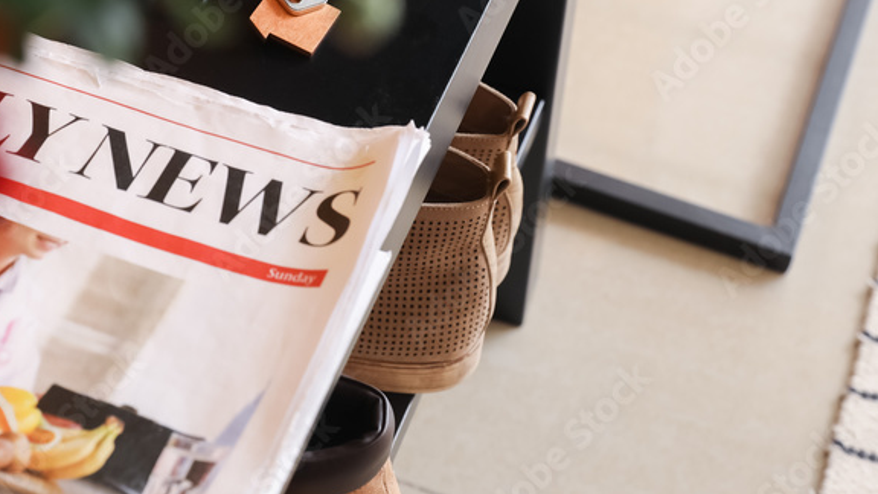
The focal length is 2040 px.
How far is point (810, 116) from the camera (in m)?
1.43
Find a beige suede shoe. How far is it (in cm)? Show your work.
Pixel: (435, 288)
Edge pixels: (398, 389), (480, 163)
Size in pixels = √((480 - 398)² + (389 - 163)²) = 240 px
True size ≈ 11.9 cm
Distance = focal length · true size / size in pixels = 2040 · 11.9 / 240 = 101.2 cm
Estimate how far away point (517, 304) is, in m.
1.30
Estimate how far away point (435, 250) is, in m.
1.01
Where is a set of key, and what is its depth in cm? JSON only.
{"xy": [308, 0], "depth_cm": 87.8}
